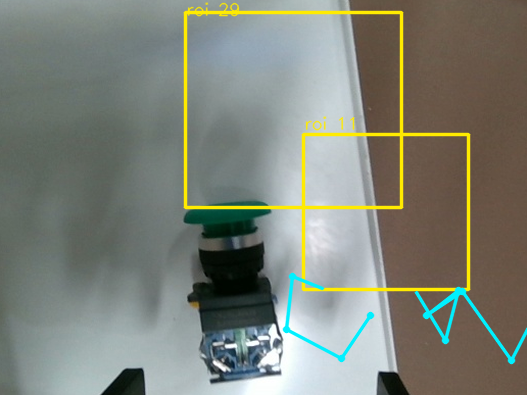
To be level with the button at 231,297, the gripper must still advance 1.7 centimeters.
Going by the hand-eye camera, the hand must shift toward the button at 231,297 up.
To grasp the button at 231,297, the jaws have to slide left.
